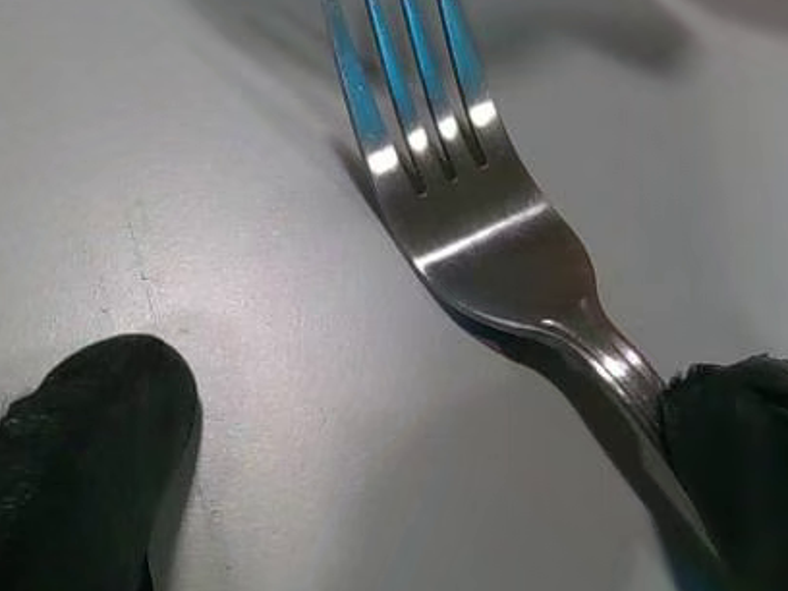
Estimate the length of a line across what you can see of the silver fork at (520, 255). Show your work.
Physical size ≈ 2.2 cm
Edges: (437, 297), (571, 230)
Apparent size = √((571 − 437)² + (297 − 230)²) = 150 px
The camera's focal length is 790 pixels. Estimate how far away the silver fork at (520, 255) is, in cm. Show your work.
Depth = focal length × physical size / apparent size = 790 × 2.2 / 150 = 11.6 cm
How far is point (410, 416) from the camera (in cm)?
11.0
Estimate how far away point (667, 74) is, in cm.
14.2
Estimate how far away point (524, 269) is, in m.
0.111
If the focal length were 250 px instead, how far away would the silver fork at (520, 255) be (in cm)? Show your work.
Depth = focal length × physical size / apparent size = 250 × 2.2 / 150 = 3.7 cm
